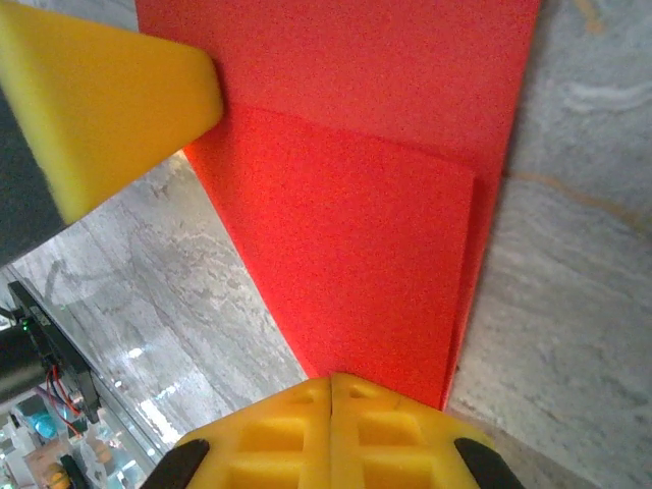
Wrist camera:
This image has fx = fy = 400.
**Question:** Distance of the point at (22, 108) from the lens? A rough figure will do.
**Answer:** 6 cm.

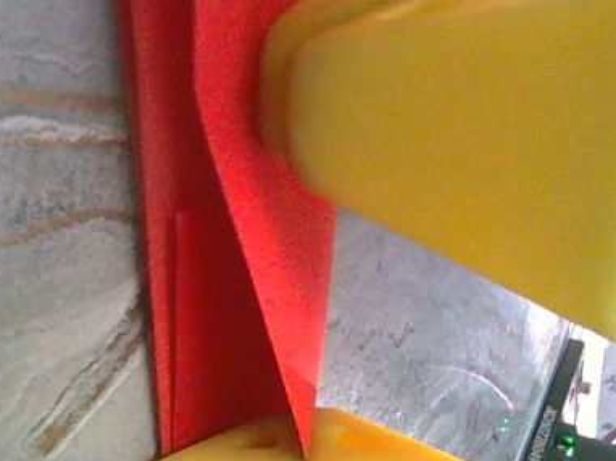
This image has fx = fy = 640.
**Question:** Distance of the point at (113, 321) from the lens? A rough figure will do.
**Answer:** 7 cm.

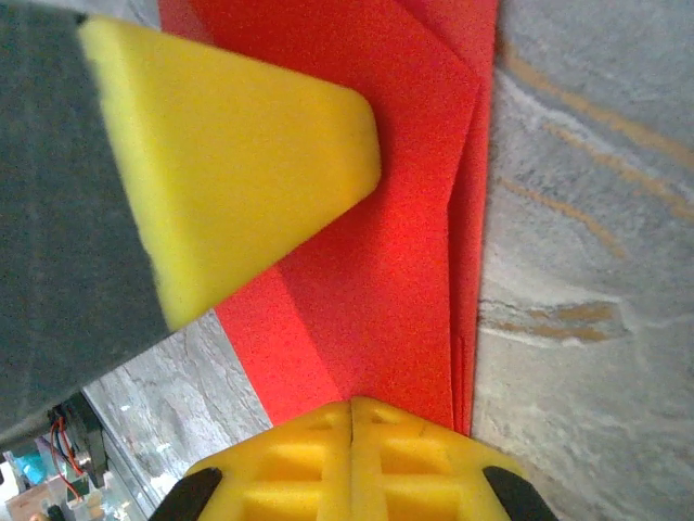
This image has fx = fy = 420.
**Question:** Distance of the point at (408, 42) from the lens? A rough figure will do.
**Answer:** 6 cm.

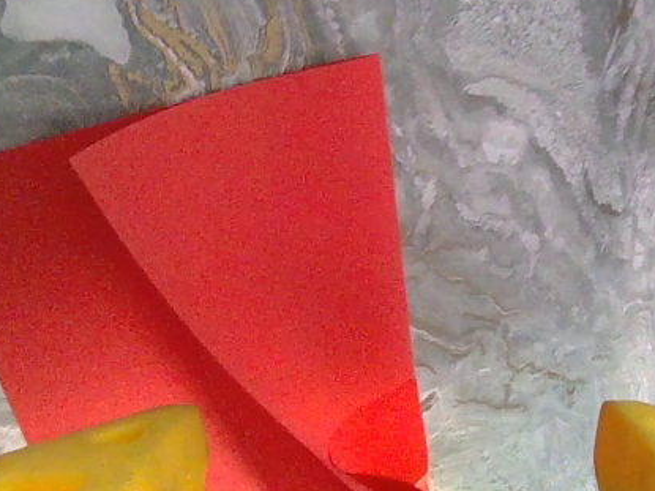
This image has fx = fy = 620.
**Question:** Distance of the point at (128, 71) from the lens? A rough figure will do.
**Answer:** 12 cm.

